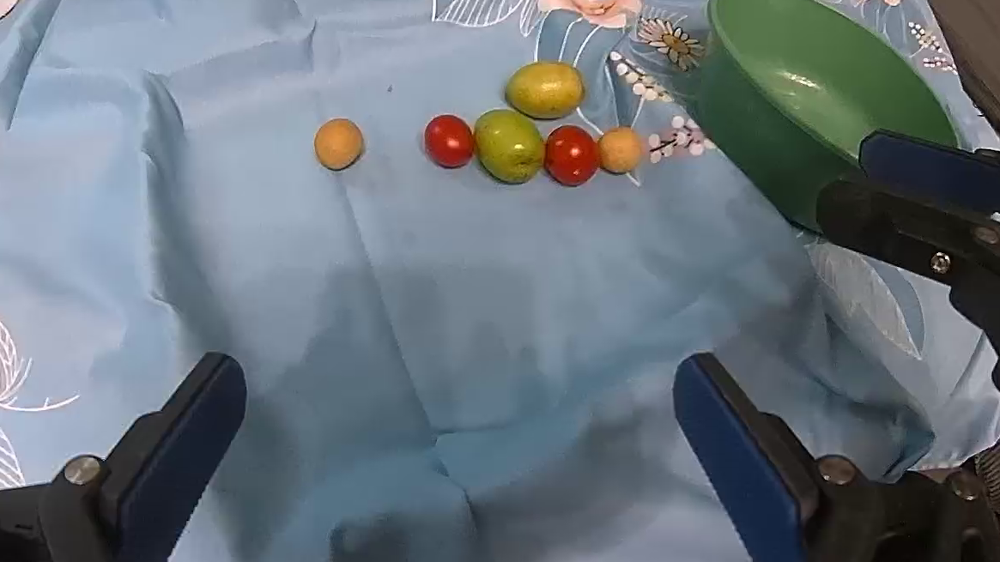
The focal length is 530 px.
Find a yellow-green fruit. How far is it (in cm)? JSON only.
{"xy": [542, 88], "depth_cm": 29.5}
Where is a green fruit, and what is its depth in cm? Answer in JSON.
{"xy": [509, 147], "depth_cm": 26.3}
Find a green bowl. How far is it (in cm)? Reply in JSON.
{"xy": [796, 84], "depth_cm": 35.7}
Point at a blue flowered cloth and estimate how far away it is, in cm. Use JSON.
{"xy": [462, 537], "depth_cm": 14.4}
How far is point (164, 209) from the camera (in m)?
0.22
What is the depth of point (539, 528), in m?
0.15
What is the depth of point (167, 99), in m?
0.27
